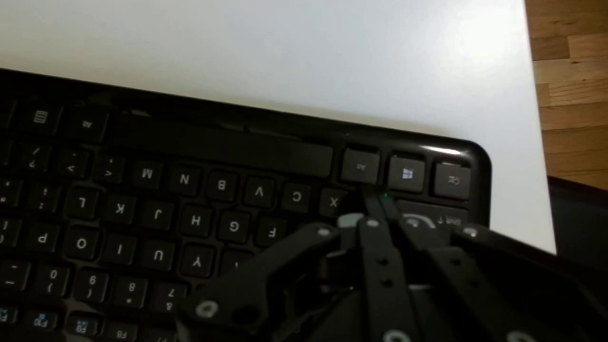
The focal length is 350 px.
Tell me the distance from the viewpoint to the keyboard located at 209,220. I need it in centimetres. 17.2 cm.
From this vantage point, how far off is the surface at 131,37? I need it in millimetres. 199 mm.
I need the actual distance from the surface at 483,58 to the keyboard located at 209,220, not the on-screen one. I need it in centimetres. 17.6 cm.
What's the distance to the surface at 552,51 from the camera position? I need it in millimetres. 923 mm.
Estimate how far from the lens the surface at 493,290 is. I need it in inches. 3.4 in.
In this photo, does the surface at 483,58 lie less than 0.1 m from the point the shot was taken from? No.
